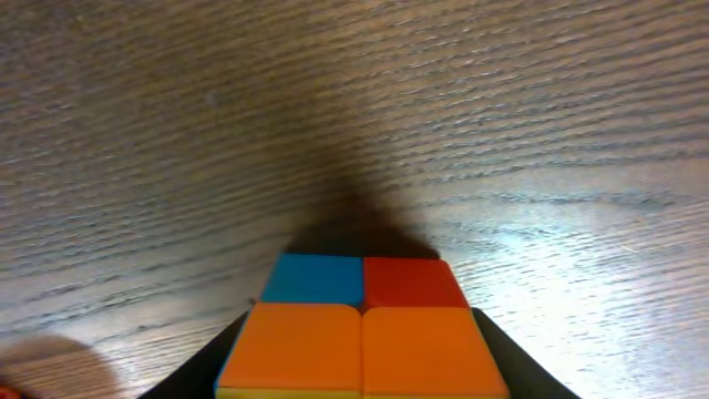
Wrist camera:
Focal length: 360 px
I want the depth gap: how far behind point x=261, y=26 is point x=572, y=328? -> 0.026 m
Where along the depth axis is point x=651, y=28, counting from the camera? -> 0.088 m
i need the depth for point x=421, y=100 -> 0.093 m
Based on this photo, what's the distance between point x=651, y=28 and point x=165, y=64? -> 0.122 m
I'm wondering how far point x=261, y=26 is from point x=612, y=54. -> 0.088 m
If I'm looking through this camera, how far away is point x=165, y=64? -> 0.091 m
